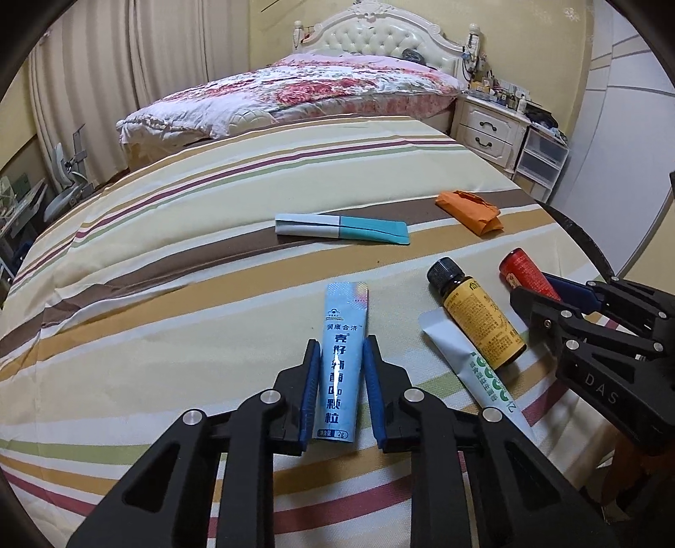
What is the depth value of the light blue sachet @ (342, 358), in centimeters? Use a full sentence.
Measured from the camera, the light blue sachet @ (342, 358) is 11.5 cm away.

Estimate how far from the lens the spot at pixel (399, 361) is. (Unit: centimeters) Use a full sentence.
The depth of the spot at pixel (399, 361) is 12.4 cm.

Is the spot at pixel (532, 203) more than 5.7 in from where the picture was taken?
Yep

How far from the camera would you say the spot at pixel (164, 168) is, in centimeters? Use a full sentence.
From the viewpoint of this photo, the spot at pixel (164, 168) is 27.4 cm away.

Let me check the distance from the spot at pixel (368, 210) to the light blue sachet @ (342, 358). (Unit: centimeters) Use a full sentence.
Going straight from the spot at pixel (368, 210) to the light blue sachet @ (342, 358) covers 12.3 cm.

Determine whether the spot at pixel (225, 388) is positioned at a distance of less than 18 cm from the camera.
Yep

